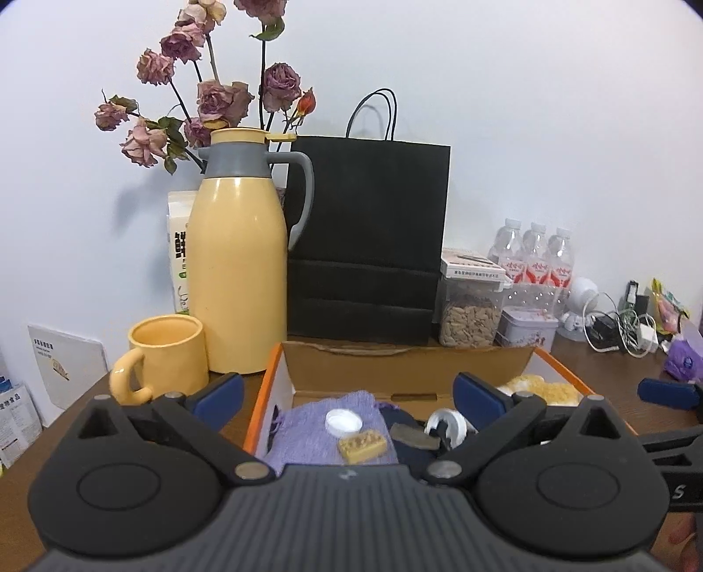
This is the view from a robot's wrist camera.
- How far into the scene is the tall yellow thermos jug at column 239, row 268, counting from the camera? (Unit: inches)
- I'd say 14.9 in.
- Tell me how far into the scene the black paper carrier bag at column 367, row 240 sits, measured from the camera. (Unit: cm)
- Close to 51.1 cm.
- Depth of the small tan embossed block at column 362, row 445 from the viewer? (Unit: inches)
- The camera is 8.6 in from the small tan embossed block at column 362, row 445.
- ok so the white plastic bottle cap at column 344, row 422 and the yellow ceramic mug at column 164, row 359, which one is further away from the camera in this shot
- Probably the yellow ceramic mug.
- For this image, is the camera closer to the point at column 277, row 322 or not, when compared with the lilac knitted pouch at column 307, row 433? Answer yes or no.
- no
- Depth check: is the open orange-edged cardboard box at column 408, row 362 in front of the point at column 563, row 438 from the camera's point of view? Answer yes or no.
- no
